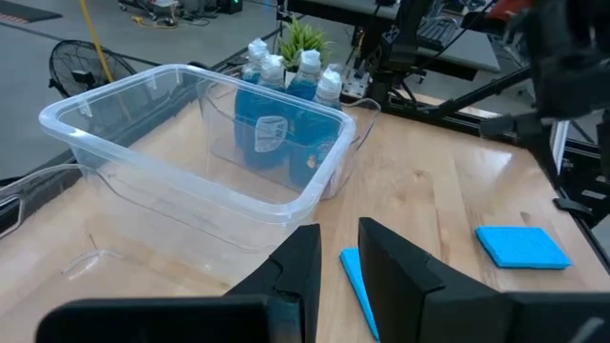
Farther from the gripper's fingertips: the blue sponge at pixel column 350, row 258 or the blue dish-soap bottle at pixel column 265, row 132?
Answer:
blue dish-soap bottle
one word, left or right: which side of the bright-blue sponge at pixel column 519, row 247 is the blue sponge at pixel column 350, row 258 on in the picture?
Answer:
left
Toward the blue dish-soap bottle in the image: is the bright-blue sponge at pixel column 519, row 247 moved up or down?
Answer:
up
